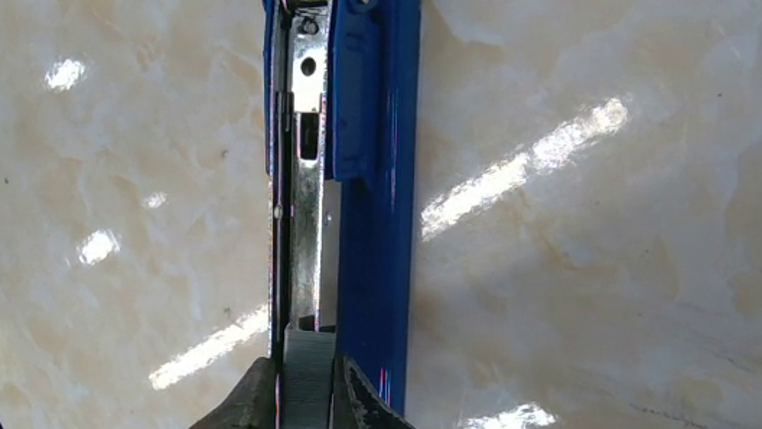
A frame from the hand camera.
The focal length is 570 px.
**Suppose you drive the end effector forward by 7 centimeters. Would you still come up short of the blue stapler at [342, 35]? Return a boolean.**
false

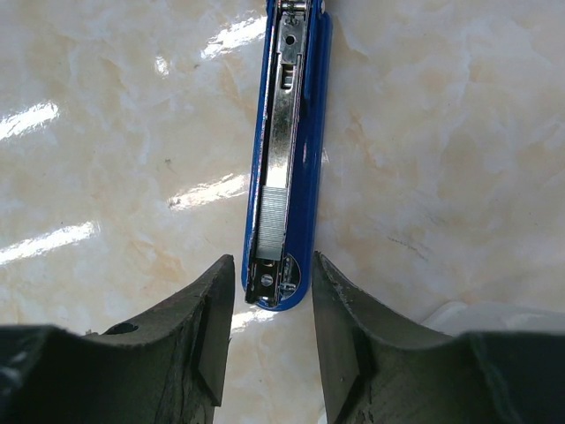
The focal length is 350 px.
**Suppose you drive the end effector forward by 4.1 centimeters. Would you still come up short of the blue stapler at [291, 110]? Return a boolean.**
true

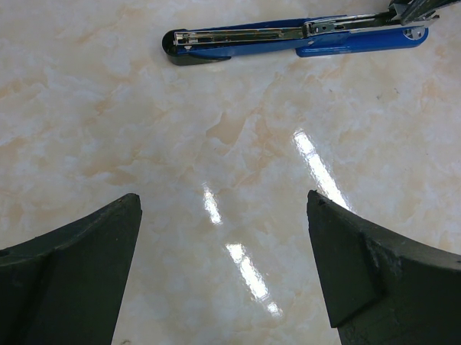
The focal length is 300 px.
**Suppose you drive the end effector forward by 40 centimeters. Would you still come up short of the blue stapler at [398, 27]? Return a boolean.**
false

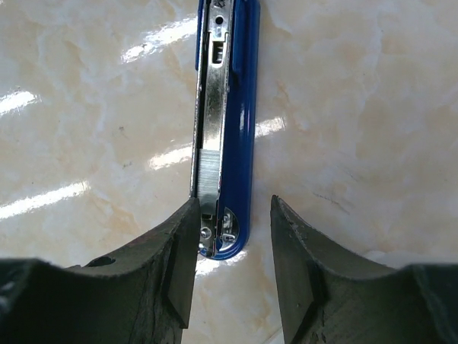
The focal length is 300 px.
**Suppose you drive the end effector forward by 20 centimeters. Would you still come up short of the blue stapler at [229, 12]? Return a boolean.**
false

